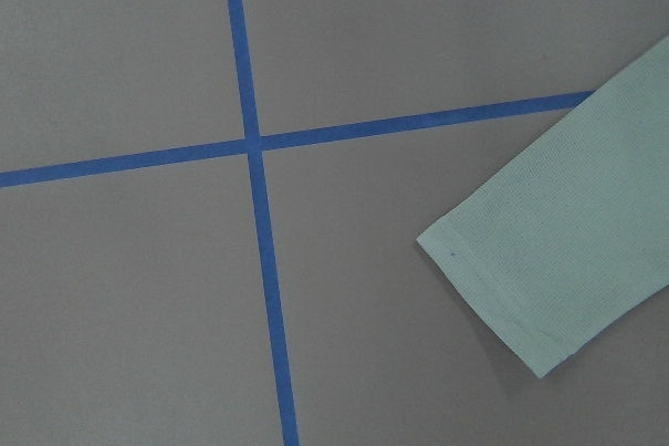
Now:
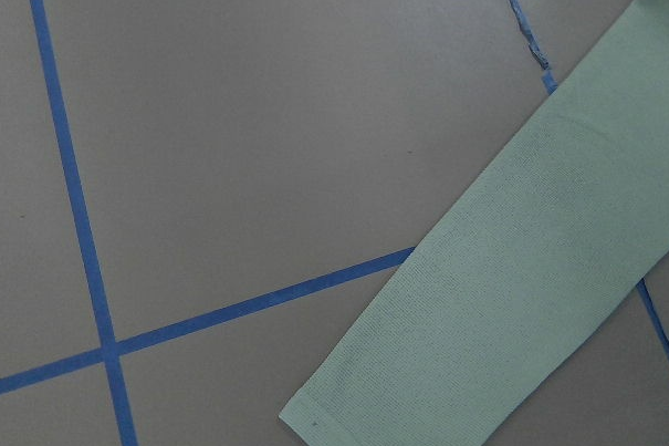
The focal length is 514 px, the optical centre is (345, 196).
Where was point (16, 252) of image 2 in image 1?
[167, 27]
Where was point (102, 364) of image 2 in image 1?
[245, 156]
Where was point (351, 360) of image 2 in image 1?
[501, 198]
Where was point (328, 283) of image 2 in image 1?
[489, 115]
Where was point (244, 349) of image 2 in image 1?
[390, 167]
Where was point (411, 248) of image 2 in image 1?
[590, 92]
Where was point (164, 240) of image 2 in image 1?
[319, 39]
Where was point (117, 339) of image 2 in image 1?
[262, 133]
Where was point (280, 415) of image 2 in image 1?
[418, 239]
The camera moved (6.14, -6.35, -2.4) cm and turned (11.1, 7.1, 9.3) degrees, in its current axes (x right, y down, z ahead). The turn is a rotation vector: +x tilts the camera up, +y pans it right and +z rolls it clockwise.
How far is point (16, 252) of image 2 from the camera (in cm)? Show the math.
In image 1: (167, 27)
Lens distortion: small
Corrected for the turn = (167, 27) rotated by (-11.1, -7.1, -9.3) degrees = (83, 162)
Shift in y = 162 − 252 = -90 px
Pixels from centre = 162 − 196 = -34 px
Depth = (focal length × move down − pixels from centre × move ahead) ÷ shift = (514 × (-6.35) − (-34) × (-2.4)) ÷ (-90) = (-3263.9 − 81.6) ÷ (-90) = -3345.5 ÷ (-90) = 37.2 cm
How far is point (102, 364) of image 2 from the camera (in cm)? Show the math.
In image 1: (245, 156)
Lens distortion: small
Corrected for the turn = (245, 156) rotated by (-11.1, -7.1, -9.3) degrees = (179, 279)
Shift in y = 279 − 364 = -85 px
Pixels from centre = 279 − 196 = 83 px
Depth = (focal length × move down − pixels from centre × move ahead) ÷ shift = (514 × (-6.35) − 83 × (-2.4)) ÷ (-85) = (-3263.9 − (-199.2)) ÷ (-85) = -3064.7 ÷ (-85) = 36.1 cm
